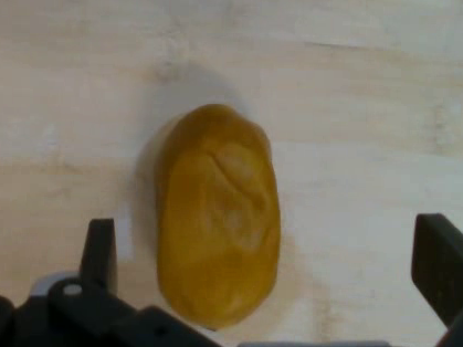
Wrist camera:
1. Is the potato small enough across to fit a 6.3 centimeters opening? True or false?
true
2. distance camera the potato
26.5 centimeters
